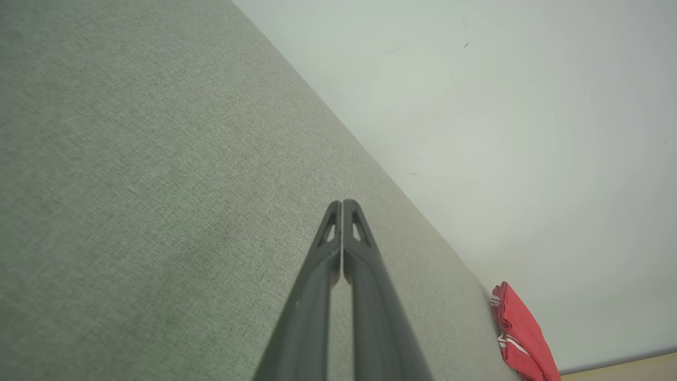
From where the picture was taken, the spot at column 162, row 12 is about 28.8 centimeters away.
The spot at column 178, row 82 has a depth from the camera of 24.0 centimeters.
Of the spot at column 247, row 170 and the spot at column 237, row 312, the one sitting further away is the spot at column 247, row 170.
